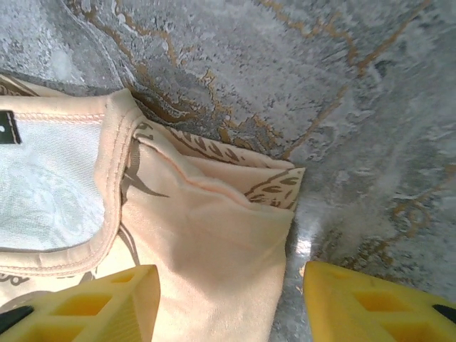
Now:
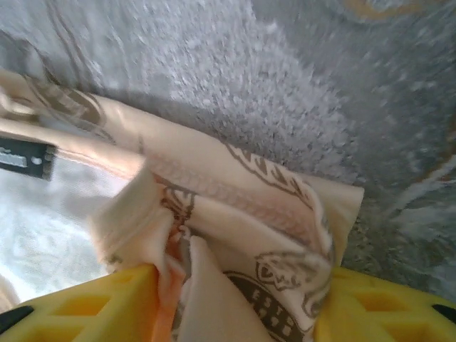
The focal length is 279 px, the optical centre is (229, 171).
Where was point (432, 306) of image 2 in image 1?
on the gripper
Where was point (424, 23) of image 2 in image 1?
[200, 124]
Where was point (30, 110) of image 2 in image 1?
out of view
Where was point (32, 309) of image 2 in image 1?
on the gripper
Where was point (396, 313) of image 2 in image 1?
on the gripper
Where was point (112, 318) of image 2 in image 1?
on the gripper
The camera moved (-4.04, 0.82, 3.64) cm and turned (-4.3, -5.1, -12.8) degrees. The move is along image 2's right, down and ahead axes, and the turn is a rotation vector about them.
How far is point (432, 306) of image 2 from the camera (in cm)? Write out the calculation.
Same point in image 1: it moves with the camera, so can't triangulate
Depth ≈ 6.3 cm
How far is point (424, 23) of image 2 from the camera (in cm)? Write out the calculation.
Same point in image 1: (200, 124)
Lens distortion: small
With the camera's turn undone = (200, 124) rotated by (4.3, 5.1, 12.8) degrees = (238, 100)
Disparity in x = 238 − 424 = -186 px
Pixels from centre = 238 − 229 = 9 px
Depth = (focal length × move right − pixels from centre × move ahead) / disparity = (279 × (-4.04) − 9 × 3.64) / (-186) = (-1127.16 − 32.76) / (-186) = -1159.92 / (-186) = 6.2 cm
